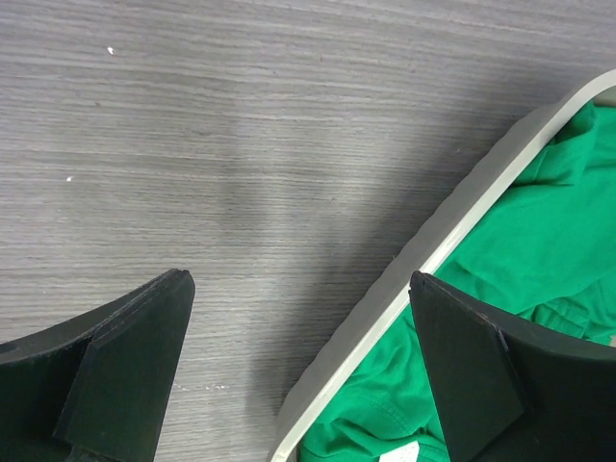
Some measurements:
[request] Compute the depth difference, the point at (587, 131) minus the point at (458, 293). Measure in mm. Format: JSON
[reply] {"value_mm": 78}
[request] i need the depth for the point at (38, 397)
Measure in mm. Format: JSON
[reply] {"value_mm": 64}
[request] Could you estimate how far the point at (371, 150) is from the camera? Measure in mm. Format: JSON
[reply] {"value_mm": 242}
[request] Which one is more distant from the lens: the point at (352, 158) or the point at (153, 47)? Format: JSON
[reply] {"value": "point at (352, 158)"}
[request] Camera-to-point at (104, 226) range? Measure in mm. Format: JSON
[reply] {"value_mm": 215}
[request] Quick check: how far is the point at (38, 397) from the point at (458, 293)? Measure in mm. Format: JSON
[reply] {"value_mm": 105}
[request] The point at (104, 226) is how far from the point at (352, 158)? Measure in mm. Format: JSON
[reply] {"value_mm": 153}
